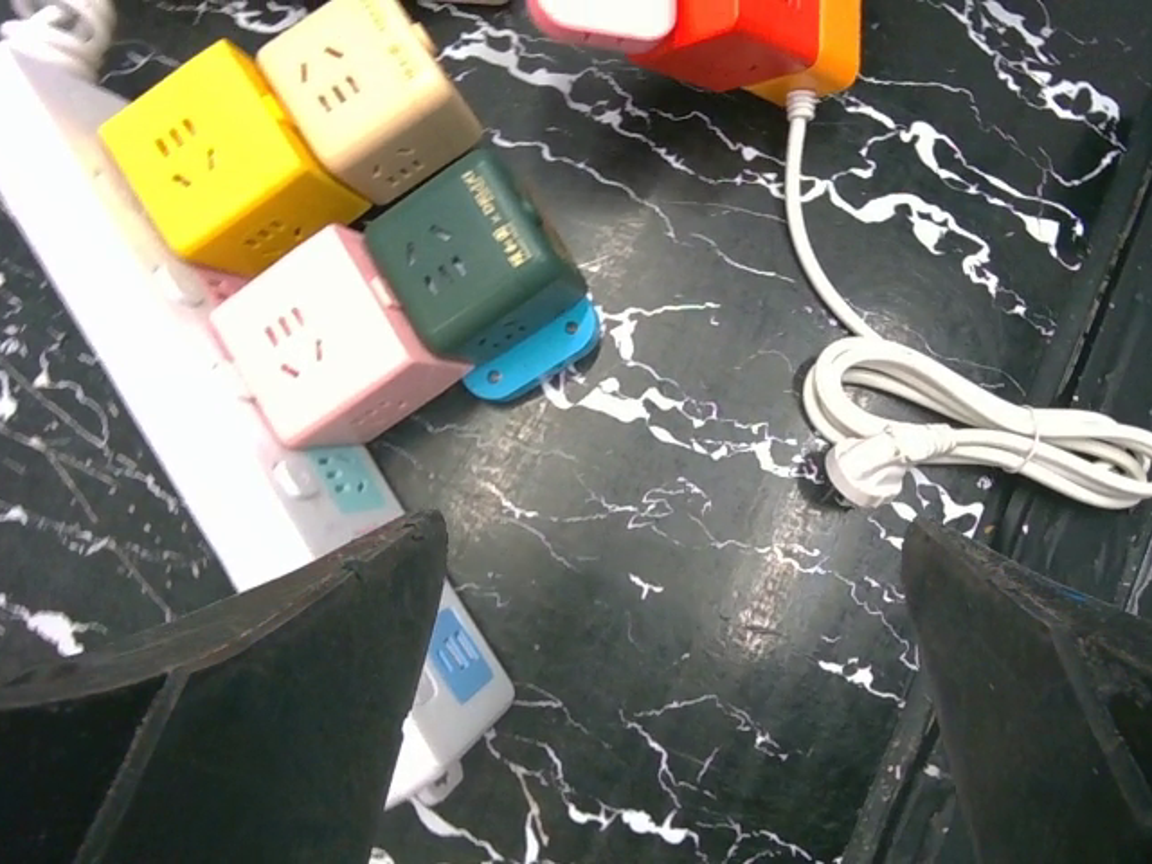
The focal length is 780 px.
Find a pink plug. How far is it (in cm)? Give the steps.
Position in the image: (333, 360)
Edges: (272, 265), (390, 426)
Apparent span = √((390 − 272)² + (426 − 265)²) = 200 px
Real span ≈ 7.4 cm
Distance = focal length × real span ÷ apparent span = 780 × 7.4 ÷ 200 = 28.9 cm
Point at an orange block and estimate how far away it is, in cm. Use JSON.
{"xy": [742, 44], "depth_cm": 28.6}
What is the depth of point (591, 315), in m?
0.336
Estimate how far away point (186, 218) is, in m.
0.282
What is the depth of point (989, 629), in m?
0.107
